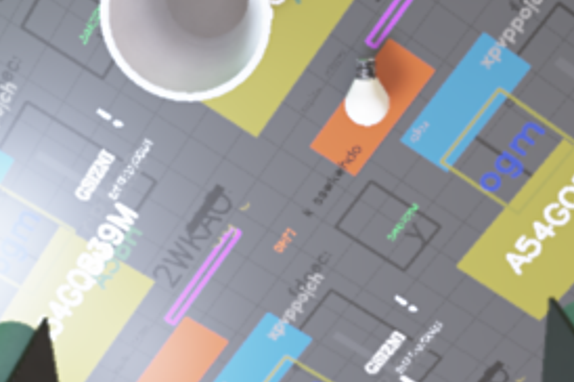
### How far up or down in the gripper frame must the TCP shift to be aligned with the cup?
Roughly 1.9 cm up.

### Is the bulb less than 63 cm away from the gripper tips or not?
Yes

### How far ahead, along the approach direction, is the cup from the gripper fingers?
Estimated 29.0 cm.

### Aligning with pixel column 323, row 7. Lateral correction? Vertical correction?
Needs 2.1 cm to the right and 2.3 cm up to point at pixel column 323, row 7.

